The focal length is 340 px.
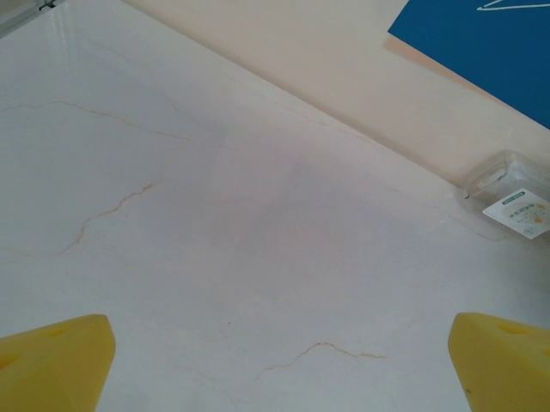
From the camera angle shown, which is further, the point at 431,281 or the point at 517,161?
the point at 517,161

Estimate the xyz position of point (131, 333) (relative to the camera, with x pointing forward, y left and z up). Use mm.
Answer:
(250, 108, -95)

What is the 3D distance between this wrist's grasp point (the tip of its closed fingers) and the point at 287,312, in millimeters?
217

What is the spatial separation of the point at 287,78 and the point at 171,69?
14.7 cm

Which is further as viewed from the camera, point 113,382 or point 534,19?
point 534,19

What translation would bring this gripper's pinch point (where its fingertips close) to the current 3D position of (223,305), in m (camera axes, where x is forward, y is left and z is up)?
(0.191, 0.045, -0.050)

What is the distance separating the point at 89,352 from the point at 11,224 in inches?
9.23

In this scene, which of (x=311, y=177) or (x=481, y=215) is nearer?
(x=311, y=177)

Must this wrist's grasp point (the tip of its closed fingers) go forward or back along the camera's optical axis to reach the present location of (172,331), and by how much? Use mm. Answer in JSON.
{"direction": "forward", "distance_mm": 167}

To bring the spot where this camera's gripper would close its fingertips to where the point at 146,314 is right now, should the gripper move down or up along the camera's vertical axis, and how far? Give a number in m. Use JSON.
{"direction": "down", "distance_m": 0.050}

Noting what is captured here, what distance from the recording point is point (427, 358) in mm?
329

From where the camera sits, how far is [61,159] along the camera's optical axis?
0.974ft

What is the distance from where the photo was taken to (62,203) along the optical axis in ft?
0.912

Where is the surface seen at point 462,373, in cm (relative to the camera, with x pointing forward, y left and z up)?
(8.8, -4.9, -4.5)

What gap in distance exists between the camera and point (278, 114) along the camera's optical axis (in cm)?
42.6

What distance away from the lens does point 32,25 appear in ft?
1.175

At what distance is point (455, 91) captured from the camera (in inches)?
15.50

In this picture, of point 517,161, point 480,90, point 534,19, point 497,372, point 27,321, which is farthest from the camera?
point 517,161

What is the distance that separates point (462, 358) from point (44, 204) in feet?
0.995

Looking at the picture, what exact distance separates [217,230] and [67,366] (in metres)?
0.242

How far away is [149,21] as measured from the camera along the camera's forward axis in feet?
1.403

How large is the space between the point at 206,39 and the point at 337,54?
0.171 meters

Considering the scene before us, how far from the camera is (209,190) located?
335 mm

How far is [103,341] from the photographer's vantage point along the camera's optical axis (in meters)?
0.090

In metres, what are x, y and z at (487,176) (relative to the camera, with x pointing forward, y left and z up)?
(0.439, -0.278, 0.038)

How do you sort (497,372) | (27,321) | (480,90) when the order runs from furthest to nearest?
(480,90), (27,321), (497,372)

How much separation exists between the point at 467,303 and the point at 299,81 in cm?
33.9
